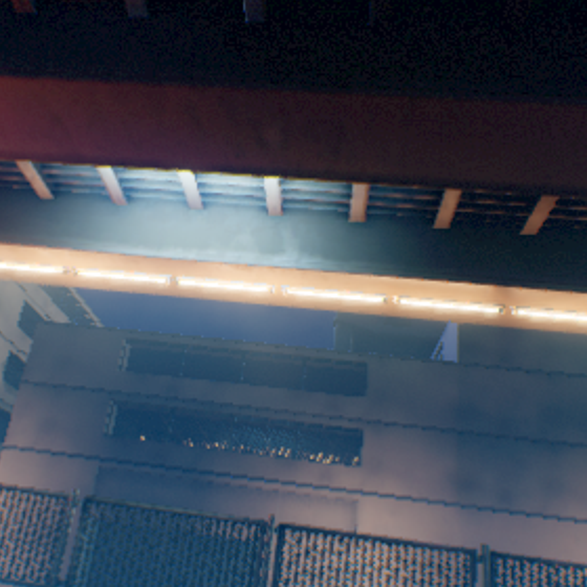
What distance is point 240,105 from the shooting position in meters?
9.60

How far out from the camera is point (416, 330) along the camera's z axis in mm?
56659

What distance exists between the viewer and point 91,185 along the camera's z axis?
15.1 metres

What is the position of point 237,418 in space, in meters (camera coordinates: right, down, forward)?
(-2.61, 5.66, 30.02)

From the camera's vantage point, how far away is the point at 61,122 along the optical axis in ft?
33.9

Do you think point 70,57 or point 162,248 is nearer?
point 70,57

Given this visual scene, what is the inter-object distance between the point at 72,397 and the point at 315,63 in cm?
2407

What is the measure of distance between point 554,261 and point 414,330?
42969 millimetres

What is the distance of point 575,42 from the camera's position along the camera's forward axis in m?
9.43

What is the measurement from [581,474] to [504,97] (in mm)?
23026

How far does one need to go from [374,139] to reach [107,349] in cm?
2332

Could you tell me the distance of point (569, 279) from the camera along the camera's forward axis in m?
13.9

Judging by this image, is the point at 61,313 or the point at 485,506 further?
the point at 61,313

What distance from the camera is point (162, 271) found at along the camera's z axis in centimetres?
1505

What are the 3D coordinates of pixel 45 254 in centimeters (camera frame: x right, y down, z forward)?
(-570, -87, 1491)

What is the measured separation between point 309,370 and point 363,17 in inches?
889

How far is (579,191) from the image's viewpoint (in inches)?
421

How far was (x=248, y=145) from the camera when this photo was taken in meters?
10.4

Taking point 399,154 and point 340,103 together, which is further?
point 399,154

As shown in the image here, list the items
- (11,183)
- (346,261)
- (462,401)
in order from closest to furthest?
(346,261) → (11,183) → (462,401)

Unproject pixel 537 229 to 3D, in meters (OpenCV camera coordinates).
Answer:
(5.01, -1.31, 14.42)

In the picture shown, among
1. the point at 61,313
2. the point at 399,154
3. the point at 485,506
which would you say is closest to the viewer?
the point at 399,154

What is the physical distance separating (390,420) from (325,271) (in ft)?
53.4
